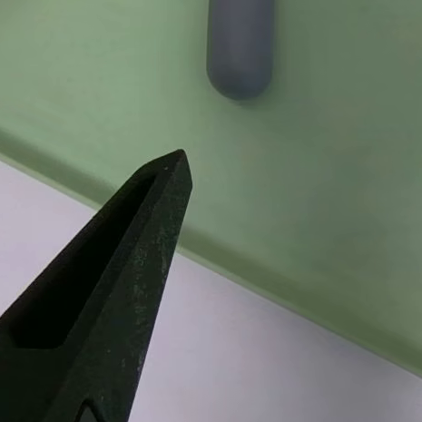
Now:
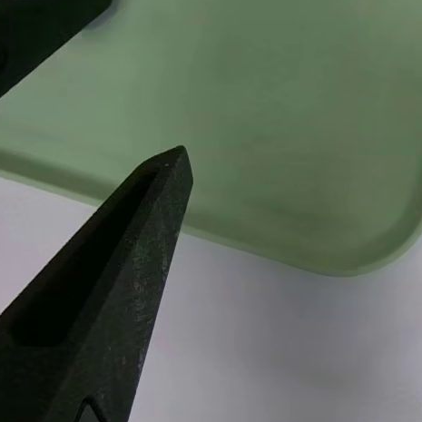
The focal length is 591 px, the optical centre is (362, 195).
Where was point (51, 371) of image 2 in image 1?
on the gripper
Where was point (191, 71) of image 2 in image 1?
[328, 155]
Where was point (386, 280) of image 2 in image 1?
out of view
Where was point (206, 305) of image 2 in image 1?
[297, 380]
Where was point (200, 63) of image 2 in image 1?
[339, 149]
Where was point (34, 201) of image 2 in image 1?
hidden
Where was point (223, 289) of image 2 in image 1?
[317, 369]
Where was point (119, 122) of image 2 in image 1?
[246, 189]
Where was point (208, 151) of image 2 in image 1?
[330, 235]
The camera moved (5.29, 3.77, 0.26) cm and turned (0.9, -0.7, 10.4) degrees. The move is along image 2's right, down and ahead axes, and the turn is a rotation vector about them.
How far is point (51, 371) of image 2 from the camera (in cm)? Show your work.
In image 1: it moves with the camera, so can't triangulate
Estimated depth ≈ 6.8 cm
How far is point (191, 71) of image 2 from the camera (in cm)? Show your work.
In image 1: (328, 155)
Lens distortion: small
Corrected for the turn = (328, 155) rotated by (-0.9, 0.7, -10.4) degrees = (329, 170)
Shift in x = 329 - 191 = 138 px
Pixels from centre = 329 - 362 = -33 px
Depth = (focal length · move right - pixels from centre · move ahead) / shift = (591 · 5.29 - (-33) · 0.26) / 138 = (3126.39 - (-8.58)) / 138 = 3134.97 / 138 = 22.7 cm
